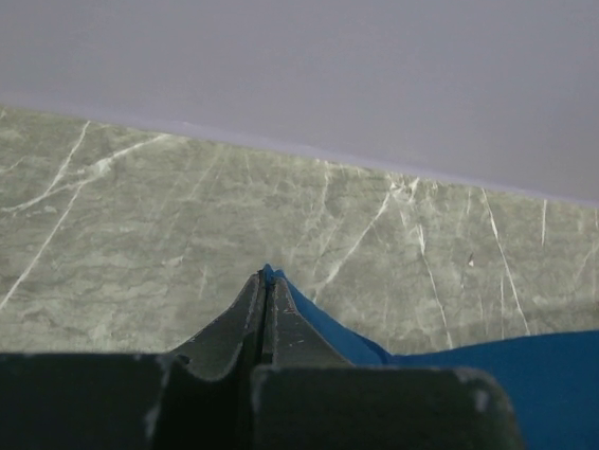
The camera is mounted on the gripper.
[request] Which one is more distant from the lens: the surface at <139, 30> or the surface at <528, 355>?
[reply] the surface at <528, 355>
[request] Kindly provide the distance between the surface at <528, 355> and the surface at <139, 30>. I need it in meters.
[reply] approximately 0.456 m
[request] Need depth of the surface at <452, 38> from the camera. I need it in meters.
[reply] approximately 0.304 m
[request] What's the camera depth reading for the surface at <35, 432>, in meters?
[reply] approximately 0.029 m
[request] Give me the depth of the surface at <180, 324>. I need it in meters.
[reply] approximately 0.321 m
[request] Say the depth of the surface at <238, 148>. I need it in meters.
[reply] approximately 0.398 m
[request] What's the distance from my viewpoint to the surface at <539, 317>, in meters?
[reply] approximately 0.437 m
